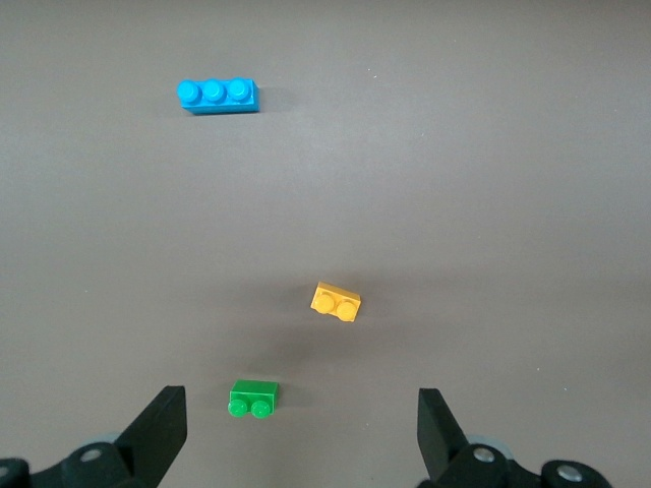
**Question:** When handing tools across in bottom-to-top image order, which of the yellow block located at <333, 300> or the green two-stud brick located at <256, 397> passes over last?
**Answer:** the yellow block

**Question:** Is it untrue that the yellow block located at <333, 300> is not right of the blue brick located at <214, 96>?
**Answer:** yes

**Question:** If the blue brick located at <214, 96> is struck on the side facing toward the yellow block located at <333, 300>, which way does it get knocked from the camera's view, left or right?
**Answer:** left

